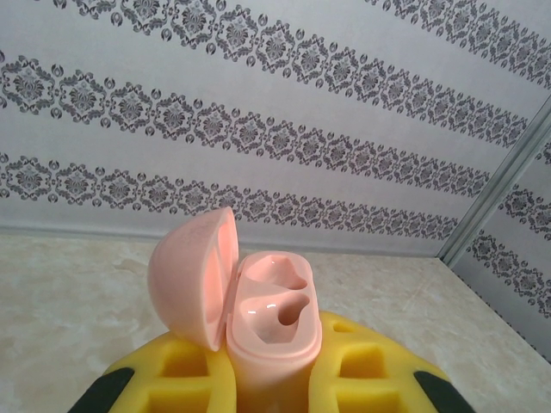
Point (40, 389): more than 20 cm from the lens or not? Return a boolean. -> True
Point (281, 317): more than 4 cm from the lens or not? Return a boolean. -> True
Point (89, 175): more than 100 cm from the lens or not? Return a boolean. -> False
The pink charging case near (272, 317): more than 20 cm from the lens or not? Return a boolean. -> False
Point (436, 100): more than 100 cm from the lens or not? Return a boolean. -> False
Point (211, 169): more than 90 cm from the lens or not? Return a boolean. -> False
